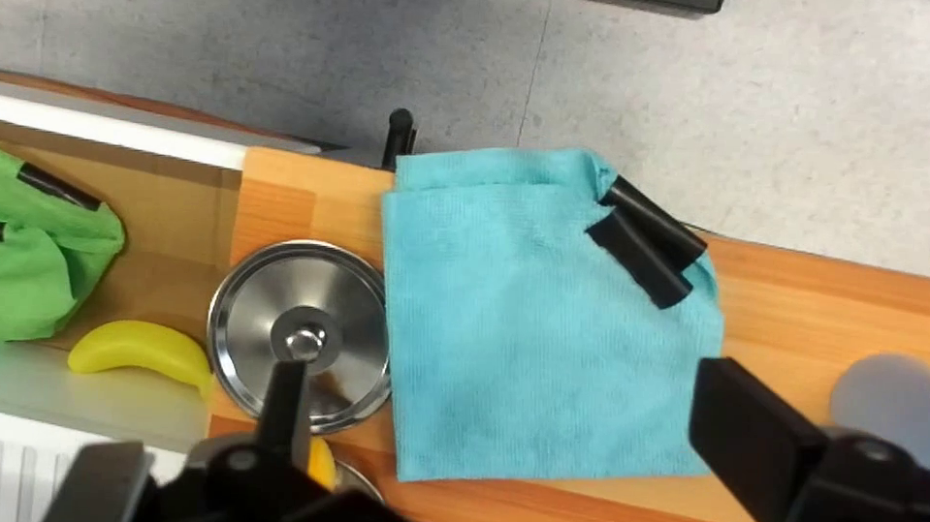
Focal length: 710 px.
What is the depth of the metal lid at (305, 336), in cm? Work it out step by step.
Real span ≈ 9.1 cm
Endpoints: (207, 344), (386, 331)
Apparent span = √((386 - 207)² + (344 - 331)²) = 179 px
Depth = focal length · real span / apparent span = 710 · 9.1 / 179 = 36.1 cm
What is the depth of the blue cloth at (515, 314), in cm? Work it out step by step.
Real span ≈ 15.4 cm
Endpoints: (387, 316), (721, 312)
Apparent span = √((721 - 387)² + (316 - 312)²) = 334 px
Depth = focal length · real span / apparent span = 710 · 15.4 / 334 = 32.7 cm
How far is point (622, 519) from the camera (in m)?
0.367
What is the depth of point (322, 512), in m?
0.092
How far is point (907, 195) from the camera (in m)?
0.892
